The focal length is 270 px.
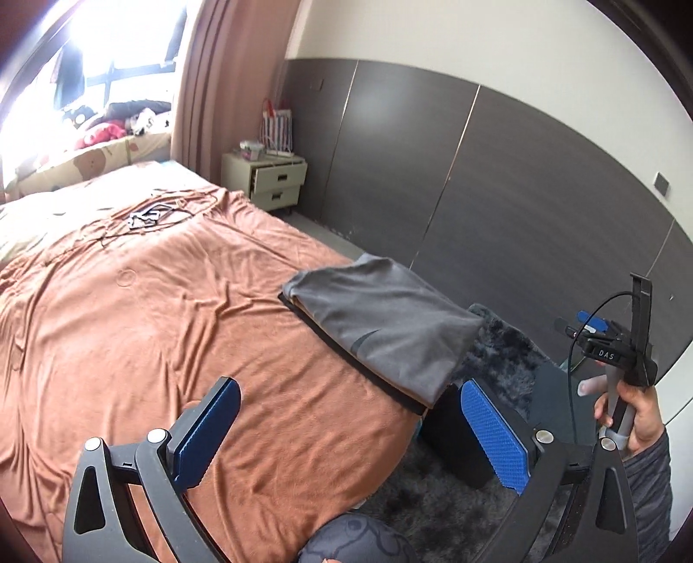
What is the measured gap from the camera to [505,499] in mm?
618

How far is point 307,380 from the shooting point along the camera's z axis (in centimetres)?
40.0

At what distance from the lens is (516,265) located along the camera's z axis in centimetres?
106.6

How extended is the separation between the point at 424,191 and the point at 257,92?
1214mm

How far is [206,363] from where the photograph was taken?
0.371 m

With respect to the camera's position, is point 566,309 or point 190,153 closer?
point 566,309

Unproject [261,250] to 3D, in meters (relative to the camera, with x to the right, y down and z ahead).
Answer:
(-0.210, -0.119, 0.612)

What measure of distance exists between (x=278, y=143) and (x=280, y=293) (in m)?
1.340

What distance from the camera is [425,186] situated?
3.884 feet

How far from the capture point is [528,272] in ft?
3.414

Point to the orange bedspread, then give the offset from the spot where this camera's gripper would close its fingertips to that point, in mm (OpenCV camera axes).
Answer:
(173, 312), offset (-332, -10, 294)

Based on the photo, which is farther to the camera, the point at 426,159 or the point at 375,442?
the point at 426,159

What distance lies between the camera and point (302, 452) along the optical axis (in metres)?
0.312

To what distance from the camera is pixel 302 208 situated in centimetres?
170.0

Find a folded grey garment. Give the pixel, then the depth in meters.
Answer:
(380, 321), 0.467 meters

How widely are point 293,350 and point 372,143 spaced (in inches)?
48.27

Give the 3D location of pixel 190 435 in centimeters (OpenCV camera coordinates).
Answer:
(-5.6, 4.8, 7.3)

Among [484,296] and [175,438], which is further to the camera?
[484,296]

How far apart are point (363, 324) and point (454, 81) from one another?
1.204m
